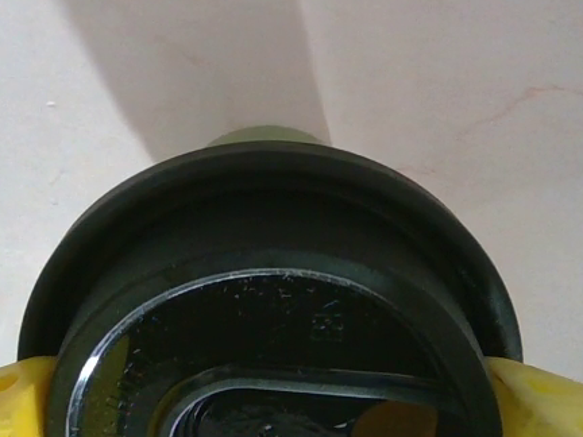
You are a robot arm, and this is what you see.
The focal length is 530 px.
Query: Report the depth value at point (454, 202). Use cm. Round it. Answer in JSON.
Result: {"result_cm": 20}
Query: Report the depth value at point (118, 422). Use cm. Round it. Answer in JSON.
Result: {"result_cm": 9}
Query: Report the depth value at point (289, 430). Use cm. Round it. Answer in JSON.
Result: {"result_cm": 9}
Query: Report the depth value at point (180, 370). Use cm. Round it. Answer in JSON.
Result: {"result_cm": 8}
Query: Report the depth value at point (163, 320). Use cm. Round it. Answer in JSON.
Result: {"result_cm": 8}
